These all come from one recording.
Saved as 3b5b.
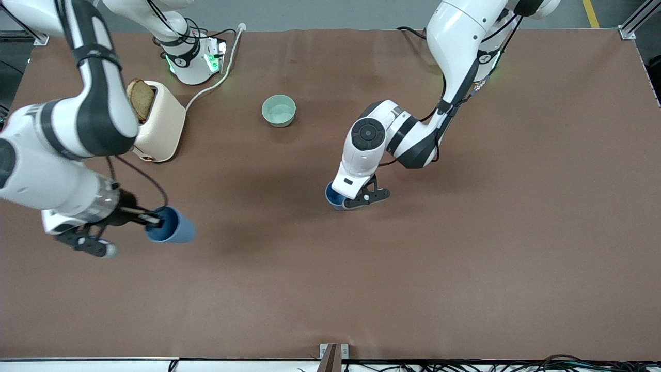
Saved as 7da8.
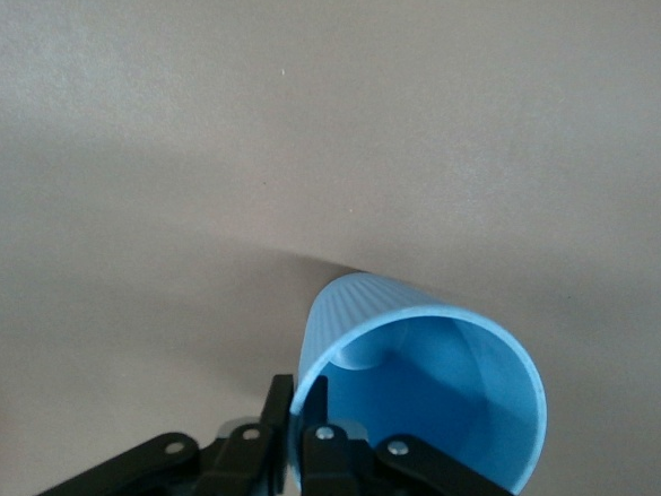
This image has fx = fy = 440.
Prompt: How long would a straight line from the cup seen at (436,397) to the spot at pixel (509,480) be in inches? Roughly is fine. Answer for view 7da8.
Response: 2

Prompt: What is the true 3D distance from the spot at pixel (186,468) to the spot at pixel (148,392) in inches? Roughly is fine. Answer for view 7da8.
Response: 5

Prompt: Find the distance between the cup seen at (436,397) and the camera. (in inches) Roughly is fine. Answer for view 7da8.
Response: 7

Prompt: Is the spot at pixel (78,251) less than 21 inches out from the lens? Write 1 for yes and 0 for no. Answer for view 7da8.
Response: 1

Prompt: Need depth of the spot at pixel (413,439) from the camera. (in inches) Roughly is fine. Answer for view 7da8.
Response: 4

